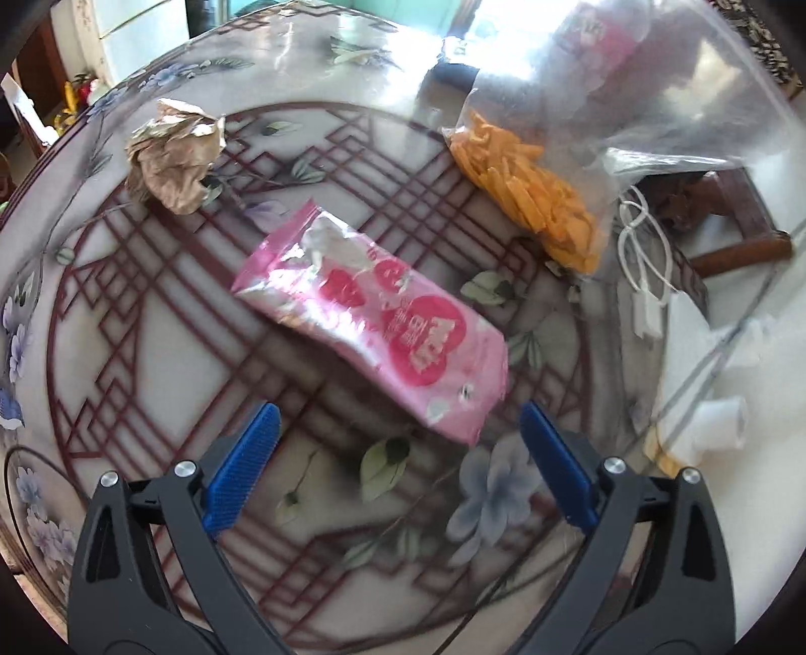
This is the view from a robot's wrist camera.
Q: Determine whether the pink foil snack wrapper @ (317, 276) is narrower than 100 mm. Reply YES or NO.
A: YES
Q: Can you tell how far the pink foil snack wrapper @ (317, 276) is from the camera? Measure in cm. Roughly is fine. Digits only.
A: 16
